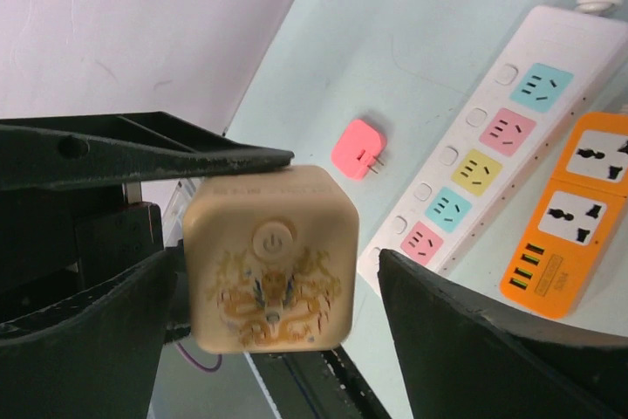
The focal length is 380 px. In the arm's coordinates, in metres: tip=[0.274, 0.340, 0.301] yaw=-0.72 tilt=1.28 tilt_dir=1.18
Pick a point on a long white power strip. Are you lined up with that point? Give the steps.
Long white power strip: pixel (566, 51)
Spot straight below the gripper: (498, 280)
Error right in the image ≈ 0.076 m
Error up in the image ≈ 0.176 m
Image right, in the arm's axes = (cos(yaw), sin(yaw)) = (cos(-0.72), sin(-0.72)) = (0.752, -0.659)
Image up, in the arm's axes = (-sin(yaw), cos(yaw)) = (0.659, 0.752)
Move = error right * image right + error up * image up = 0.076 * (0.752, -0.659) + 0.176 * (0.659, 0.752) = (0.173, 0.082) m
Target = tip + move = (0.274, 0.340) + (0.173, 0.082) = (0.447, 0.422) m
Length of the move = sqrt(0.173^2 + 0.082^2) = 0.191 m
Lined up (within 0.02 m)? 0.191 >= 0.02, so no
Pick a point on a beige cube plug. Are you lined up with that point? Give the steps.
Beige cube plug: pixel (270, 223)
Spot straight below the gripper: (498, 280)
Error right in the image ≈ 0.026 m (as if seen from straight overhead; perspective puts the point's pixel left of the landing spot)
Error up in the image ≈ 0.004 m
Image right, in the arm's axes = (cos(yaw), sin(yaw)) = (cos(-0.72), sin(-0.72)) = (0.752, -0.659)
Image up, in the arm's axes = (-sin(yaw), cos(yaw)) = (0.659, 0.752)
Move = error right * image right + error up * image up = 0.026 * (0.752, -0.659) + 0.004 * (0.659, 0.752) = (0.022, -0.014) m
Target = tip + move = (0.274, 0.340) + (0.022, -0.014) = (0.296, 0.326) m
Length of the move = sqrt(0.022^2 + (-0.014)^2) = 0.026 m
Lined up (within 0.02 m)? 0.026 >= 0.02, so no
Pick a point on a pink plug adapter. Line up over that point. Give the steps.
Pink plug adapter: pixel (358, 148)
Spot straight below the gripper: (498, 280)
Error right in the image ≈ -0.141 m
Error up in the image ≈ 0.167 m
Image right, in the arm's axes = (cos(yaw), sin(yaw)) = (cos(-0.72), sin(-0.72)) = (0.752, -0.659)
Image up, in the arm's axes = (-sin(yaw), cos(yaw)) = (0.659, 0.752)
Move = error right * image right + error up * image up = -0.141 * (0.752, -0.659) + 0.167 * (0.659, 0.752) = (0.004, 0.219) m
Target = tip + move = (0.274, 0.340) + (0.004, 0.219) = (0.278, 0.559) m
Length of the move = sqrt(0.004^2 + 0.219^2) = 0.219 m
Lined up already (within 0.02 m)? 0.219 >= 0.02, so no
